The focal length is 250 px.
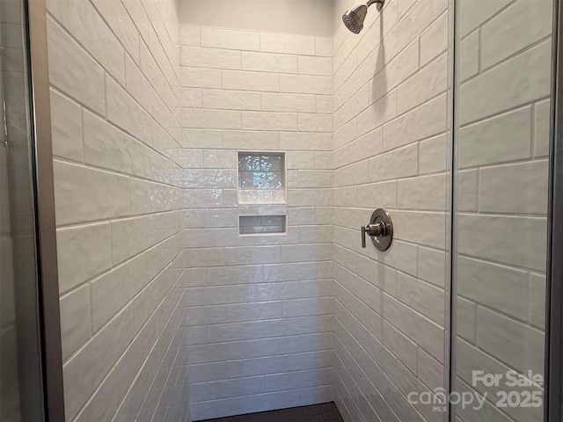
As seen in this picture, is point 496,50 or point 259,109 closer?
point 496,50

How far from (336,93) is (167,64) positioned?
86 centimetres

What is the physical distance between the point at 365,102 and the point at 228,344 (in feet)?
4.70

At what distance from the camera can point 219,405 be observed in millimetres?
1430

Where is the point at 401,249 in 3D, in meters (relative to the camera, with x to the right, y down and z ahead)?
(0.42, 0.13, 0.88)

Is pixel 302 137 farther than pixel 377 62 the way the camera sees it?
Yes

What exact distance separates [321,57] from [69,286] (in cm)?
154

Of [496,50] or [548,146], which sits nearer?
[548,146]

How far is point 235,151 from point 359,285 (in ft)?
3.08

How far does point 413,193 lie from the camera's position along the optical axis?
32.2 inches

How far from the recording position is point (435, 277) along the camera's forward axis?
74 centimetres

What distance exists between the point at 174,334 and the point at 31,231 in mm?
904

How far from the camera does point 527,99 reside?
51 cm

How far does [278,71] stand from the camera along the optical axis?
4.60 ft

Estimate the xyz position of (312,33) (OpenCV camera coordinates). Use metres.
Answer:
(0.18, -1.00, 1.43)

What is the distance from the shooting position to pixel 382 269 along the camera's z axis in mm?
1008

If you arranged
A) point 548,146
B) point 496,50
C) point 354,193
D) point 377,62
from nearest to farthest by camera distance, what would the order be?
1. point 548,146
2. point 496,50
3. point 377,62
4. point 354,193

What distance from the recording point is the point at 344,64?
4.29 ft

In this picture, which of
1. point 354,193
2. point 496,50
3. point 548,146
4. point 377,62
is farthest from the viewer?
point 354,193

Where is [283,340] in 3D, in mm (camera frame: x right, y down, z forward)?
(13, 756, 1474)

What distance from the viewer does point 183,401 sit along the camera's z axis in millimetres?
1229

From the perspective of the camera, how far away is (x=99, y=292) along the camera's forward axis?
1.62 feet

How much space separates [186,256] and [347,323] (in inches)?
36.5
